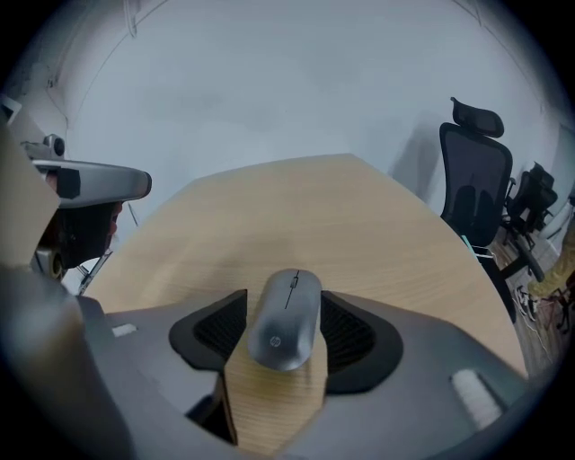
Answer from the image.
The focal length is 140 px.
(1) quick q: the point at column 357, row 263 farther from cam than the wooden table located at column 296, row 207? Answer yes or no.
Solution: no
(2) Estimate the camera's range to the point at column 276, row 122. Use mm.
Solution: 555
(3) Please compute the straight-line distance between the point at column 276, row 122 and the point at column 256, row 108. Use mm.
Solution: 118
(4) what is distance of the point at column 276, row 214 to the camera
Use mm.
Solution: 275
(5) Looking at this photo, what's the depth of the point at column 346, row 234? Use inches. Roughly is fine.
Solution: 8
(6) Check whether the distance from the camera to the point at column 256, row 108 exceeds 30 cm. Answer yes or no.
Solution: yes
